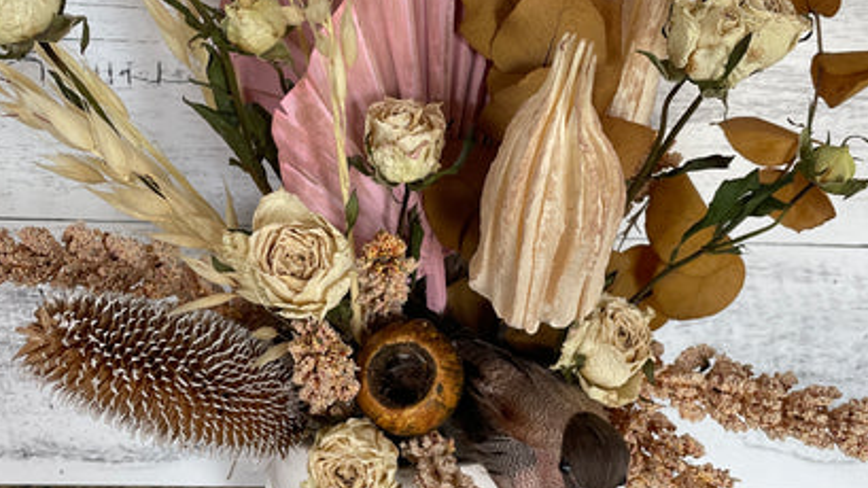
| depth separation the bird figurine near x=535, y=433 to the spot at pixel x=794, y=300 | 8.5 in |
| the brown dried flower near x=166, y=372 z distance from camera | 19.8 in |
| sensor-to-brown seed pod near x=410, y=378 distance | 20.6 in |
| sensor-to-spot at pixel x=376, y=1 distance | 19.9 in |
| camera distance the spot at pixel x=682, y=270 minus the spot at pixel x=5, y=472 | -7.5 in |
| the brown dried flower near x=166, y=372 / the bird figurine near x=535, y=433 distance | 4.9 in |
